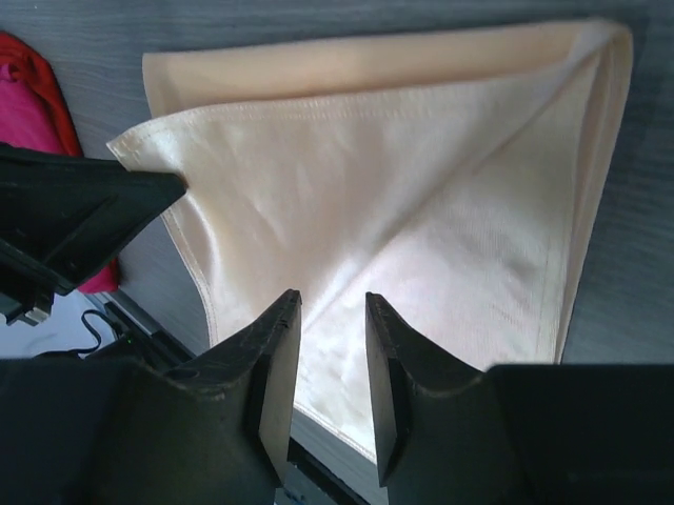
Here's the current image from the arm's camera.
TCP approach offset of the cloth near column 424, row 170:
0.040 m
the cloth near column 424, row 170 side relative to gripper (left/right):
Right
